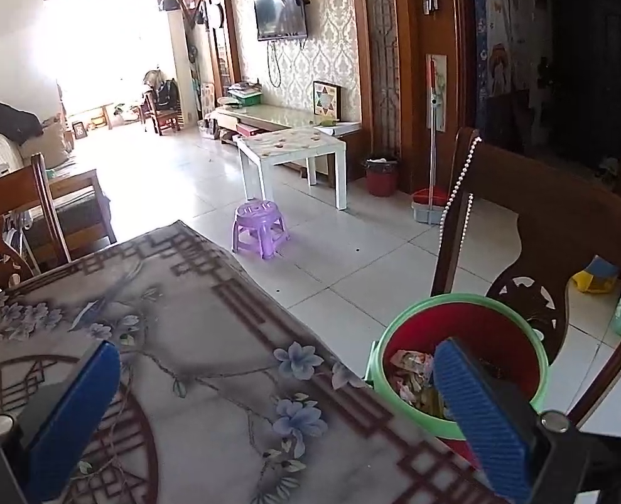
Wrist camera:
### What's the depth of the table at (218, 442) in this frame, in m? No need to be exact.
about 0.4 m

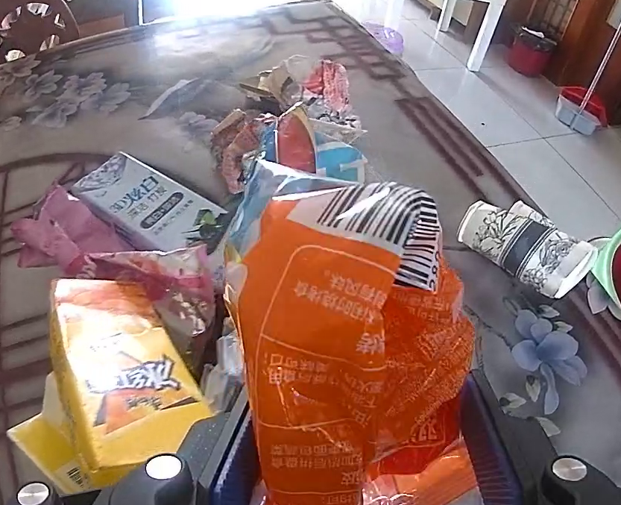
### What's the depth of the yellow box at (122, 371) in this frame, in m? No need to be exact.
about 0.2 m

